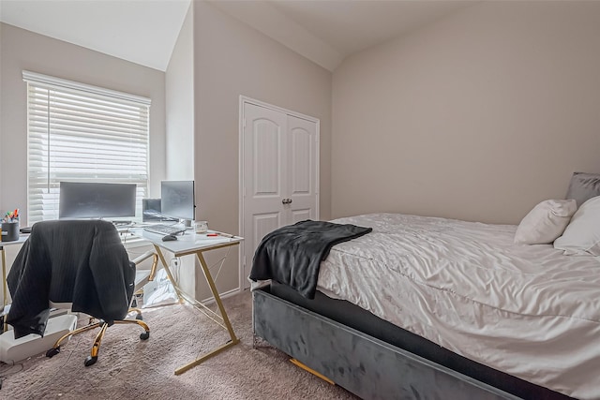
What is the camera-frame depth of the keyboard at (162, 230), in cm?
217.6
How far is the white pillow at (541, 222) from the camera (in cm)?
146.3
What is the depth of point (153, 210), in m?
2.764
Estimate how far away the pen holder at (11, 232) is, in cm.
190.1
